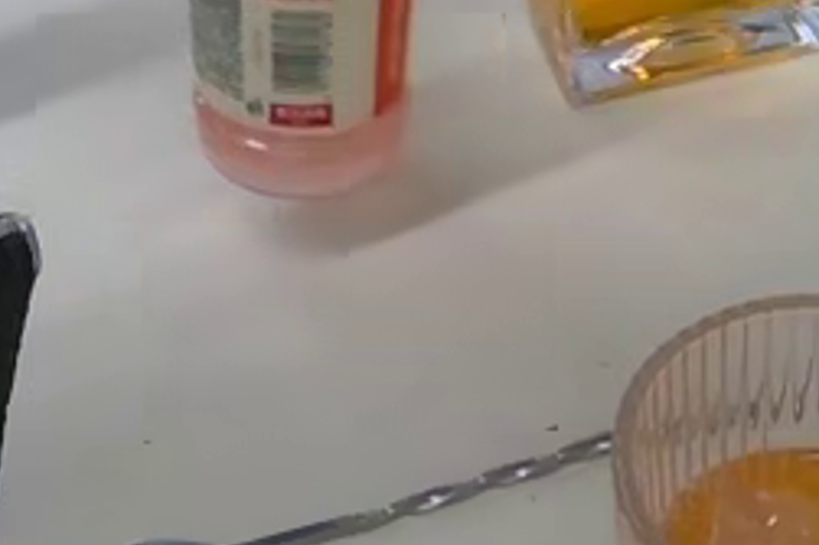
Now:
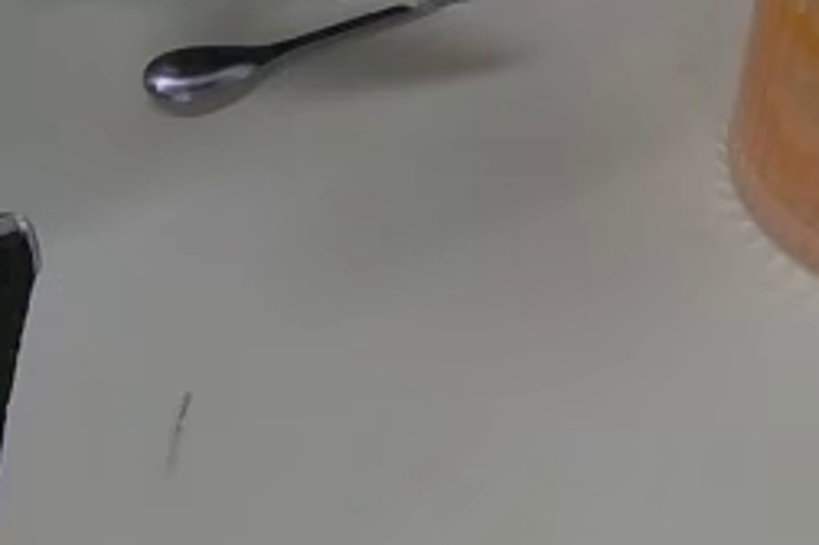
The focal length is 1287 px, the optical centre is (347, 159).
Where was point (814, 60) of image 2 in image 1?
out of view
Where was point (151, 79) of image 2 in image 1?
out of view
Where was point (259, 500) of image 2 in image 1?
out of view
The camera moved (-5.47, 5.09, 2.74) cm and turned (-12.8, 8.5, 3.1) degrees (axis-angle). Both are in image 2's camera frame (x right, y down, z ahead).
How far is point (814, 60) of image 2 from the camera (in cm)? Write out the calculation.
Same point in image 1: out of view, so can't triangulate
Depth: about 20.9 cm
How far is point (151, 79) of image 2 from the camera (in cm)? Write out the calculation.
Same point in image 1: out of view, so can't triangulate
Depth: about 28.0 cm
